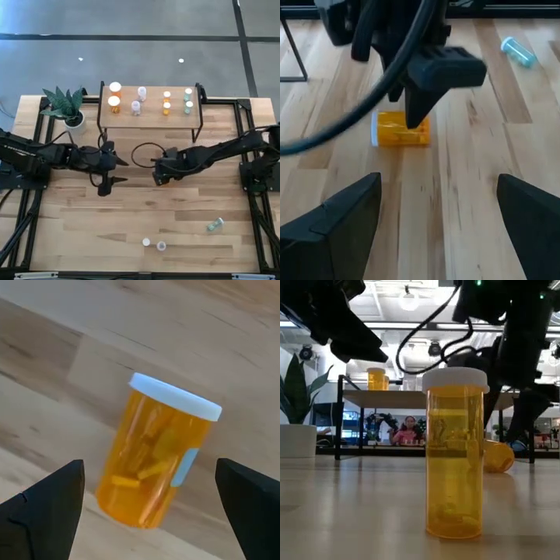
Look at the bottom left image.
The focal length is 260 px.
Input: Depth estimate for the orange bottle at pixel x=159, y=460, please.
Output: 12.1 cm
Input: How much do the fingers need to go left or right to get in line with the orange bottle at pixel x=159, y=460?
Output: right 0.3 cm
